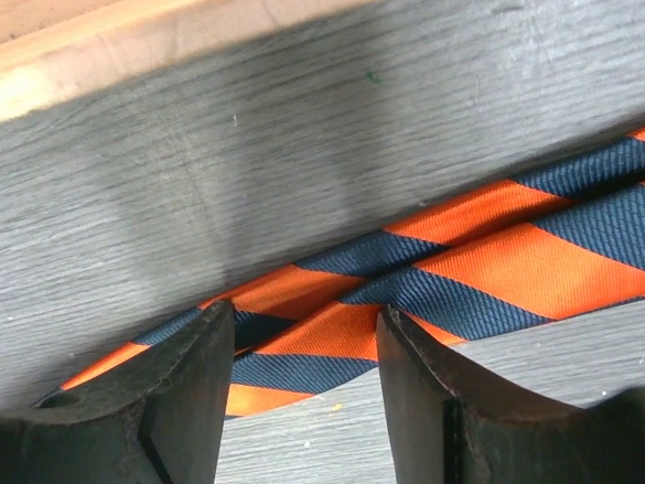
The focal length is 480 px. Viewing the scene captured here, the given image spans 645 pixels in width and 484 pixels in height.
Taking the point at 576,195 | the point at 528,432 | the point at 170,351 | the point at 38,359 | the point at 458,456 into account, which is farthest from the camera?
the point at 38,359

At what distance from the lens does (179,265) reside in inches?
5.60

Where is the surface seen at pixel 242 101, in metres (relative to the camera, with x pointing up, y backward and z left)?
(0.033, -0.113, 0.019)

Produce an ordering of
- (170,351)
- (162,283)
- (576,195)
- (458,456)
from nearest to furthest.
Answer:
(458,456), (170,351), (576,195), (162,283)

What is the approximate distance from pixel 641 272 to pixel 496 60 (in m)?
0.07

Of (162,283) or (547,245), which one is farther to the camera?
(162,283)

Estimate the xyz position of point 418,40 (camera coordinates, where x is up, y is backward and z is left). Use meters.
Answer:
(0.044, -0.105, -0.021)

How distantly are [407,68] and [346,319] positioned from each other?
7.1cm

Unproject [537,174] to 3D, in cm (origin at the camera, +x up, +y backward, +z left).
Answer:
(1.7, -12.0, -5.4)

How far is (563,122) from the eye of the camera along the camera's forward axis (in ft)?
0.38

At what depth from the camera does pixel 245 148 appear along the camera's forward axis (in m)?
0.12

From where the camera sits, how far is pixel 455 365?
92mm

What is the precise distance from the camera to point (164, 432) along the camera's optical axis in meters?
0.08

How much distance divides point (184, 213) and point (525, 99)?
91 mm

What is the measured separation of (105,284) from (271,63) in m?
0.09

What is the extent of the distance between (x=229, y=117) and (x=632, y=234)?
106 millimetres

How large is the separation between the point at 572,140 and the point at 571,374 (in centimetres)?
9.3

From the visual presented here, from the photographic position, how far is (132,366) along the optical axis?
91mm

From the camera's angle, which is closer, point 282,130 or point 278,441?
point 282,130

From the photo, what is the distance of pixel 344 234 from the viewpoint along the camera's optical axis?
5.32 inches

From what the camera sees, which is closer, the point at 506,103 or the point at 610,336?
the point at 506,103

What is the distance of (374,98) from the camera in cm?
11.2

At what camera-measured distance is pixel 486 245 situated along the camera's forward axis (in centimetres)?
12.7
